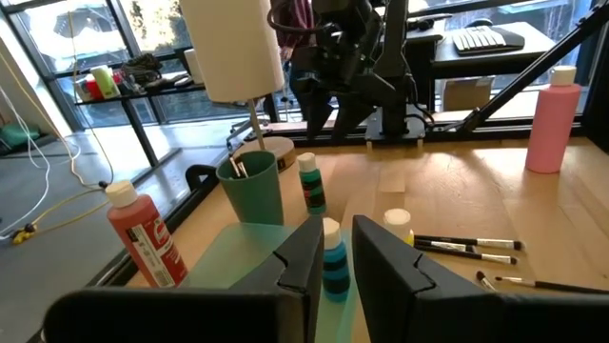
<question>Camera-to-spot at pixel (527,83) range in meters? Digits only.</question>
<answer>0.56</answer>
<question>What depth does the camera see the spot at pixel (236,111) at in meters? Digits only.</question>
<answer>3.61</answer>
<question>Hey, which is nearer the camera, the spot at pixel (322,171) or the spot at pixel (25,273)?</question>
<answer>spot at pixel (322,171)</answer>
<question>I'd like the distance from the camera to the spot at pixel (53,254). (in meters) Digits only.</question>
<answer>2.00</answer>
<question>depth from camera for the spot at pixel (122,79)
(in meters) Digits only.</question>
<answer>2.24</answer>
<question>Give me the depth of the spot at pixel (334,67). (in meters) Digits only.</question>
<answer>0.43</answer>
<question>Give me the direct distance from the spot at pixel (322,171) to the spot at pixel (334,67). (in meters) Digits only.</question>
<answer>0.25</answer>
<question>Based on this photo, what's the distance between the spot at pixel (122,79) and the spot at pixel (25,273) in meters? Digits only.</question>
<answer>1.41</answer>
